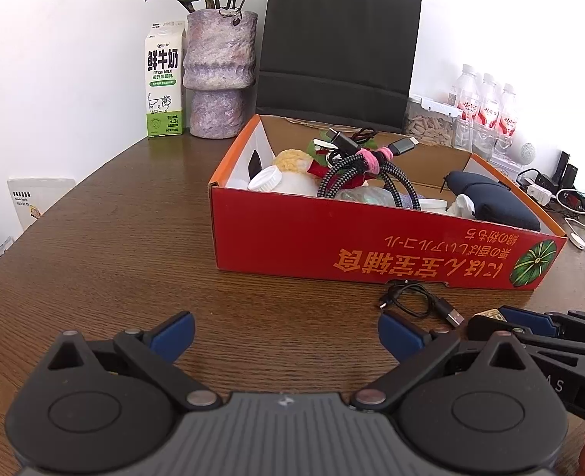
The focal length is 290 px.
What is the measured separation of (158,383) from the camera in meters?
0.061

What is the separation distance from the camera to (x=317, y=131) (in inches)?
14.44

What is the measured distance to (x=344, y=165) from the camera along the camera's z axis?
21.0 centimetres

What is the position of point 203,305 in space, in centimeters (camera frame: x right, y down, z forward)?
(-6.0, 4.6, 18.6)

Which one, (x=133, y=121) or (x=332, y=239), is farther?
(x=133, y=121)

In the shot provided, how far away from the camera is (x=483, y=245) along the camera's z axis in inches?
7.49

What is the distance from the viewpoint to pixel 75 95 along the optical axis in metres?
0.521

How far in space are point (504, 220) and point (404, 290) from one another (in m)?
0.111

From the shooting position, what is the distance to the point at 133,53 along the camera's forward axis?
1.565 feet

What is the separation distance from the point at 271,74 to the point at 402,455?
498 millimetres

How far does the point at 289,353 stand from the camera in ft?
0.536

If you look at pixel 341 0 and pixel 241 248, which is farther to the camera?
pixel 341 0

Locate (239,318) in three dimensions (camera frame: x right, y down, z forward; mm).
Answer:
(-35, 52, 181)

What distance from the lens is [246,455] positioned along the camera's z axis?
0.040 m

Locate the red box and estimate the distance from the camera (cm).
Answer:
(367, 247), 19.4 cm

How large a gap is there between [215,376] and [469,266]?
0.204 metres

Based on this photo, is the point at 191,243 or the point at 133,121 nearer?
the point at 191,243

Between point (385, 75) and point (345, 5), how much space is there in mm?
138
